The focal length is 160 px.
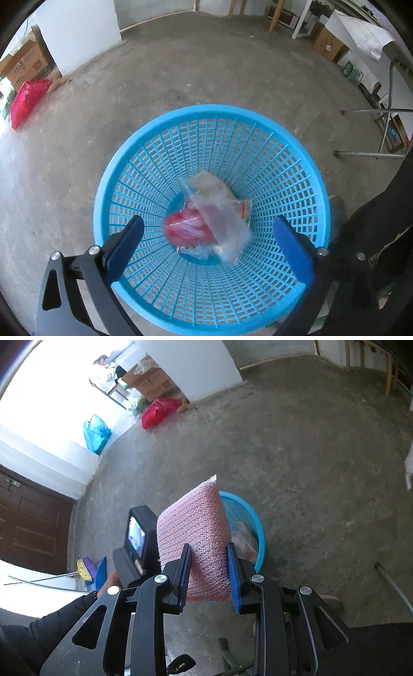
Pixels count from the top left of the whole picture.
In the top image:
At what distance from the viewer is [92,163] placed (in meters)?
0.364

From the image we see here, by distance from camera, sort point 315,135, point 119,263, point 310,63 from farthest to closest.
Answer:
point 310,63 > point 315,135 > point 119,263

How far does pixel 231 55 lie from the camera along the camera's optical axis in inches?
21.84

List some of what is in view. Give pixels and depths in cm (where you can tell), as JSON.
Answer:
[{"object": "clear plastic wrapper", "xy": [219, 204]}, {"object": "red plastic bag", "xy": [27, 101]}, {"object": "round blue plastic lattice basket", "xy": [305, 160], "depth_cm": 17.3}, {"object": "red drink can", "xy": [187, 230]}]

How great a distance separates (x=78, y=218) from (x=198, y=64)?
2.155 feet

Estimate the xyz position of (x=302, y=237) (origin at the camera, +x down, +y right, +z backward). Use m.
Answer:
(0.038, 0.057, -0.076)

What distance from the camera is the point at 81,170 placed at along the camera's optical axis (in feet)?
1.157

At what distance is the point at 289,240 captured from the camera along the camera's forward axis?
3.18 inches

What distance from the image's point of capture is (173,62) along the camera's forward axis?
512 millimetres

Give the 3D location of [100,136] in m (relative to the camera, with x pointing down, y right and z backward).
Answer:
(-0.112, -0.319, -0.393)

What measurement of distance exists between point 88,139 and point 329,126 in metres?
0.863

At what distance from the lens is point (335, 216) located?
30.4 cm

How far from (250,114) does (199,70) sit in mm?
446

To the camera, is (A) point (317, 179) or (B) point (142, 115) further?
(B) point (142, 115)

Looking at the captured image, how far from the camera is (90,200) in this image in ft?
1.093

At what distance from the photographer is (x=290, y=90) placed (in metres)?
0.509

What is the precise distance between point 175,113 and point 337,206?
45.6 centimetres

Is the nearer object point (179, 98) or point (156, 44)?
point (179, 98)
